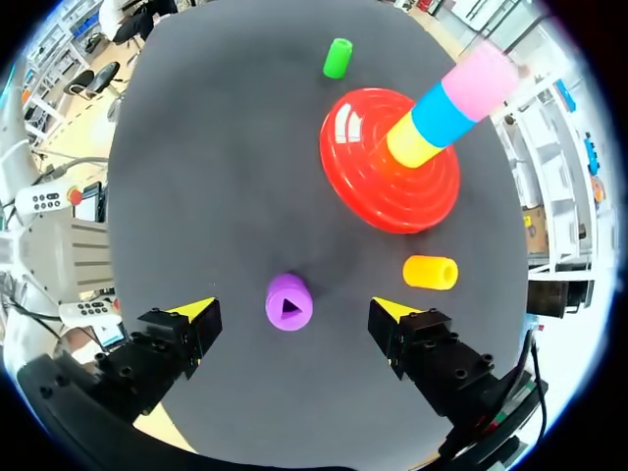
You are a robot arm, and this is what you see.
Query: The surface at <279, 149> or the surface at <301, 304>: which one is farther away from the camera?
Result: The surface at <279, 149>
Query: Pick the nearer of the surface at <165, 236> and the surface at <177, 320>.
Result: The surface at <177, 320>
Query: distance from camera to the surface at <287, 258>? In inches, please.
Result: Approximately 7.1 inches
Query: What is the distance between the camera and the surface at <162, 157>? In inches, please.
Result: Approximately 7.0 inches
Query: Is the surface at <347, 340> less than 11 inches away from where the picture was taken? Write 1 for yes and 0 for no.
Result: 1
